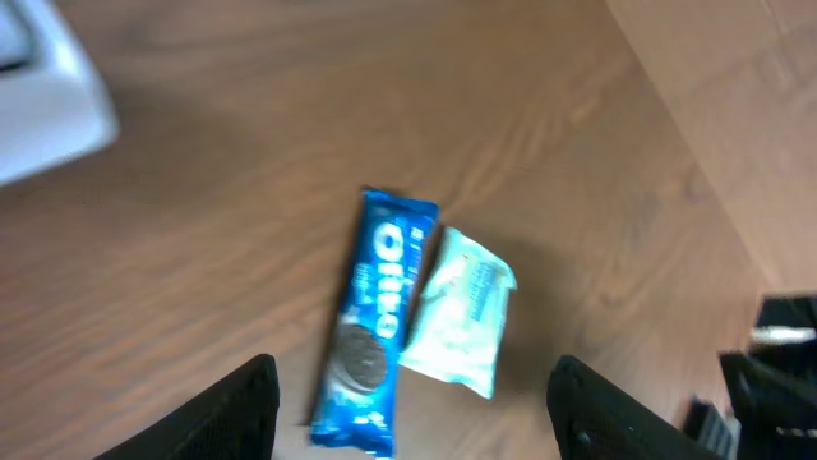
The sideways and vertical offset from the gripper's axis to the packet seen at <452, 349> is 0.033 meters right and 0.160 meters down.
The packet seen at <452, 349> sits 0.248 meters from the gripper's fingertips.
